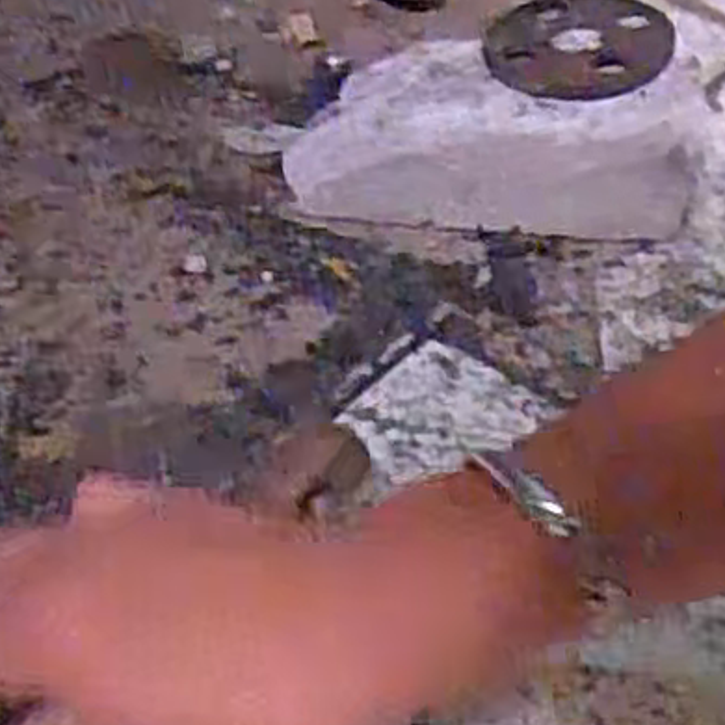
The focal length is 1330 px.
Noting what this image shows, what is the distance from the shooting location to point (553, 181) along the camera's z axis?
1.793 feet

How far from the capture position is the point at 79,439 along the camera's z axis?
460 mm

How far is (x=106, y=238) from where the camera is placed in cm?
54.0

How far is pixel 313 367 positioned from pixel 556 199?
132mm

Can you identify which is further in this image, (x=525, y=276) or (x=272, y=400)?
(x=525, y=276)

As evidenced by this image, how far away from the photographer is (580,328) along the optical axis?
0.530 m

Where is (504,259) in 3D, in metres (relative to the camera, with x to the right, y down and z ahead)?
(0.060, -0.043, 0.555)

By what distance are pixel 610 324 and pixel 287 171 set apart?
6.15 inches

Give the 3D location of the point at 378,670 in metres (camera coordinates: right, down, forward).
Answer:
(0.004, 0.076, 0.331)

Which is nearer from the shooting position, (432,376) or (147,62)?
(432,376)

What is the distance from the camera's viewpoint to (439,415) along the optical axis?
1.602ft

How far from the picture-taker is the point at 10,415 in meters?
0.468

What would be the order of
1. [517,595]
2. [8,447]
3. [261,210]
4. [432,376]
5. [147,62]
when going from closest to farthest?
[517,595] < [8,447] < [432,376] < [261,210] < [147,62]

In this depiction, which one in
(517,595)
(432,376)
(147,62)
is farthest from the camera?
(147,62)

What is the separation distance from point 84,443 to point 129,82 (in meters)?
0.219

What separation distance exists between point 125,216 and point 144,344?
0.255 ft

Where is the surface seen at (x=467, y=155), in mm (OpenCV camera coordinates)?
(42, -84, 536)

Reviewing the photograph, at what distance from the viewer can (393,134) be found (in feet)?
1.757

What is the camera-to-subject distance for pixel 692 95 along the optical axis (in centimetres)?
53.9

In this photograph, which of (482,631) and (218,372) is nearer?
(482,631)

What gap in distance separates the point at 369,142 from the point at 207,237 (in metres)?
0.077

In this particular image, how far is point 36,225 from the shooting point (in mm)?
545
